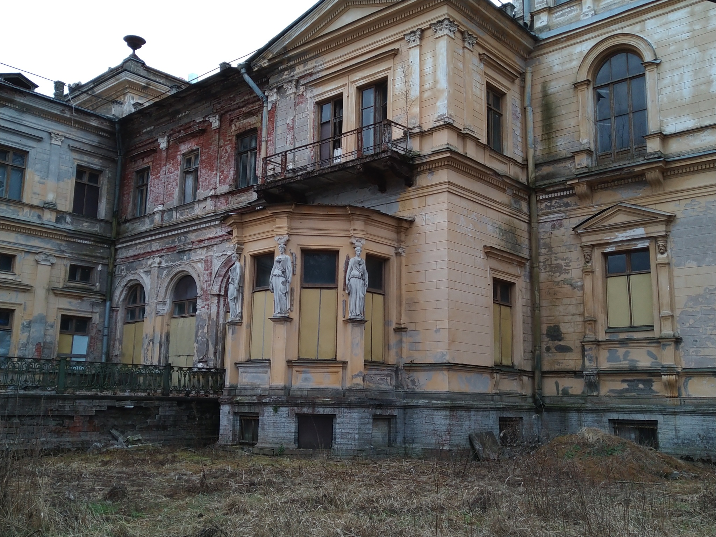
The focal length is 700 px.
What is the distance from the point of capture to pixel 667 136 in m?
15.1

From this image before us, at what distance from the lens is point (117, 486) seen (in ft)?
27.8

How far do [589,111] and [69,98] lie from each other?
20.7m

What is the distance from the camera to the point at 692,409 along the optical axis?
1389cm

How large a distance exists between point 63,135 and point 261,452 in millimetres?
14630

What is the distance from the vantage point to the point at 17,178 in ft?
73.1

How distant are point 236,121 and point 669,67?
38.5 ft

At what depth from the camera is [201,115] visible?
22016 millimetres

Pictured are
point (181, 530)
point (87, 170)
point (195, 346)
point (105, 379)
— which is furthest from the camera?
point (87, 170)

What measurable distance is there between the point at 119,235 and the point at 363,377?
1325 centimetres

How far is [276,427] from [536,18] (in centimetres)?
1186

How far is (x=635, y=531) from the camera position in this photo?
632 cm

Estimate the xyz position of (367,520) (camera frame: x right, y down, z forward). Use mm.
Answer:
(94, 2463, 6895)

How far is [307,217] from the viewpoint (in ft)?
48.7

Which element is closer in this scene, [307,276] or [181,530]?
[181,530]

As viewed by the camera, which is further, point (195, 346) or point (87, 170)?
point (87, 170)

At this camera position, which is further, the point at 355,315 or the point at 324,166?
the point at 324,166

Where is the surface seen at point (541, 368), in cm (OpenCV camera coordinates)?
(422, 231, 1622)

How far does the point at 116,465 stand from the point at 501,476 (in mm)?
6451

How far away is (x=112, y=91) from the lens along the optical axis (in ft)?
87.0

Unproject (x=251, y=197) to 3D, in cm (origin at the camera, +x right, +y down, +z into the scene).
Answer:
(-301, -200, 1989)

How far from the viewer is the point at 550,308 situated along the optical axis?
53.8ft

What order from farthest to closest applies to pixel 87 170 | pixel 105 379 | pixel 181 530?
pixel 87 170 → pixel 105 379 → pixel 181 530
